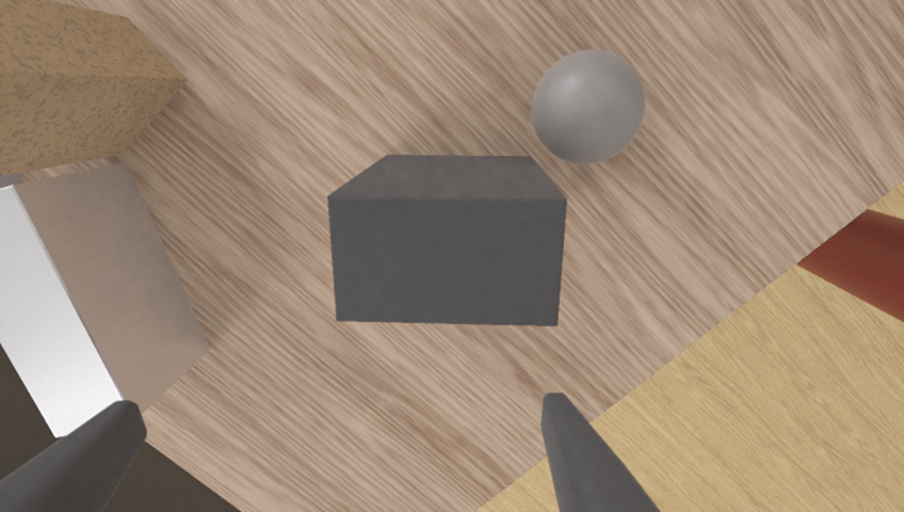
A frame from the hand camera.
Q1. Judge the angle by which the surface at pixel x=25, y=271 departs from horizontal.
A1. ~0°

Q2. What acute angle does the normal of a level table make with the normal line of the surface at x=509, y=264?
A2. ~0°

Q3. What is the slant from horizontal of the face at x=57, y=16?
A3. ~90°

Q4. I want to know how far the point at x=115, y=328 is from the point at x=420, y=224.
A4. ~0.19 m

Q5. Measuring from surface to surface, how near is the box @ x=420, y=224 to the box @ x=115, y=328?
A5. ~0.14 m

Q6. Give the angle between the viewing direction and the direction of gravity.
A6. ~18°

